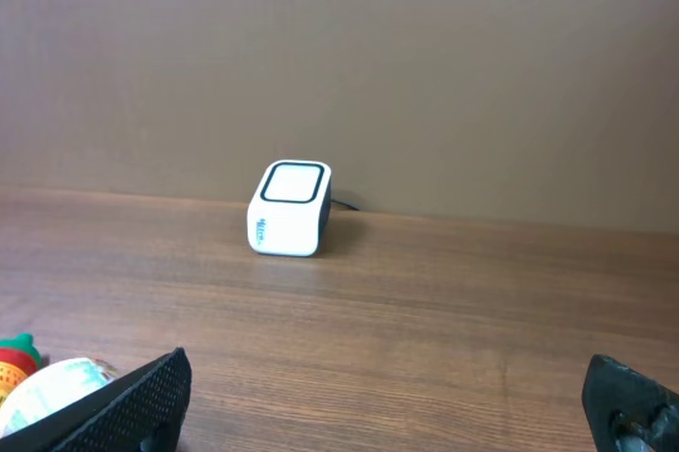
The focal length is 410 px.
To reach the green lid, the hand has to go left.
The approach-axis offset between the TCP and the green lid is 168 mm.
